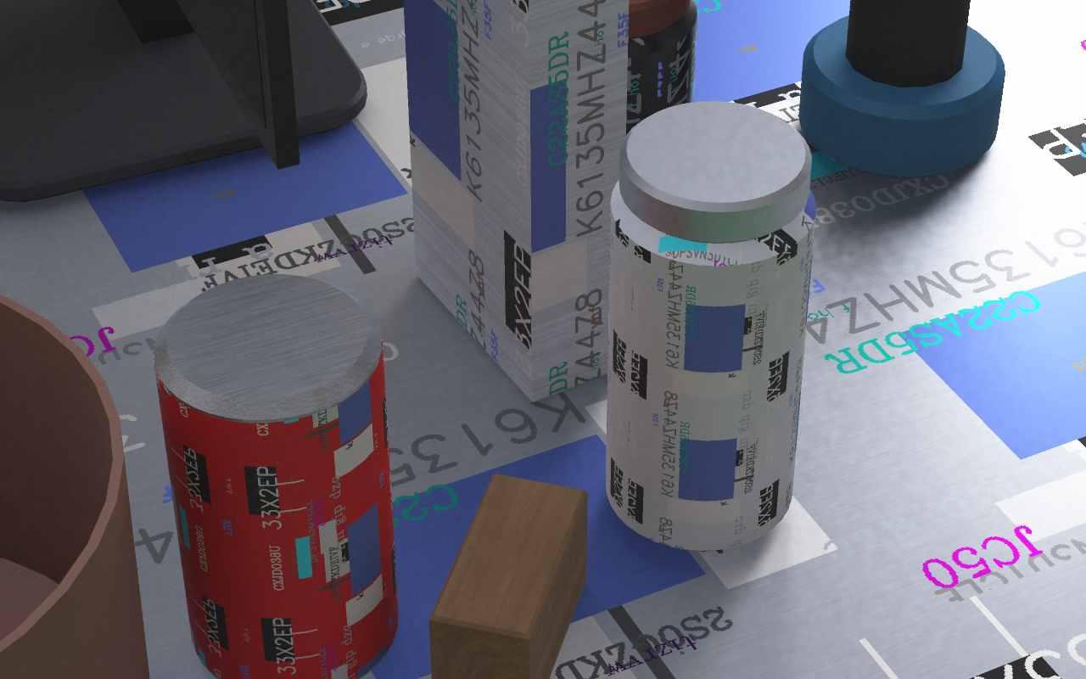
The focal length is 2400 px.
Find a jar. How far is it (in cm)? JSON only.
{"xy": [707, 323], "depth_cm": 73.0}
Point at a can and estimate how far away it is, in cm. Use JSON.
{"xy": [280, 478], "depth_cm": 68.5}
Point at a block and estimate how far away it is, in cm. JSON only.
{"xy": [512, 583], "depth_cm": 72.8}
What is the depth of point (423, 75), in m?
0.845
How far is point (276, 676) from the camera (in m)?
0.736
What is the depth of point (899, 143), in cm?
94.9
